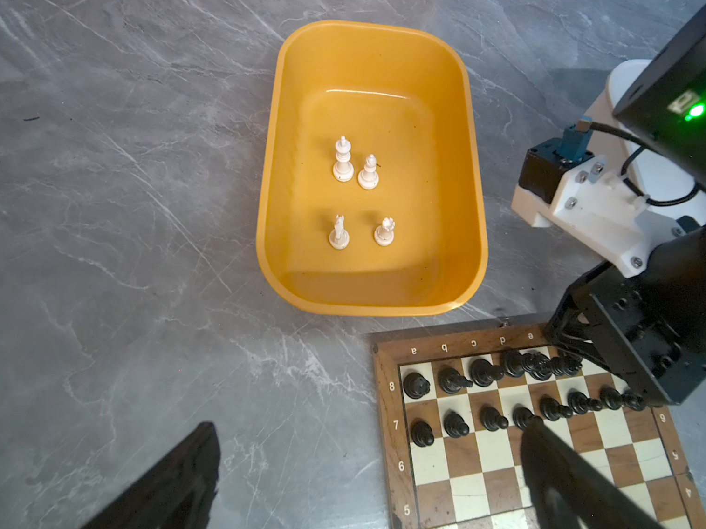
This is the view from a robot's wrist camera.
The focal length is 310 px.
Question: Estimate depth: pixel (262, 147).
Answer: Close to 31.4 cm.

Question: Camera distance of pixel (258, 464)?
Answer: The depth is 23.7 cm.

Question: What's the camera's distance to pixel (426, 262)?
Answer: Approximately 28.4 cm.

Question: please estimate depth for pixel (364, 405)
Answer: Its depth is about 25.1 cm.

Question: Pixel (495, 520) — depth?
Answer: 21.9 cm from the camera.

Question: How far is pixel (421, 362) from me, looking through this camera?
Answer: I'd say 24.8 cm.

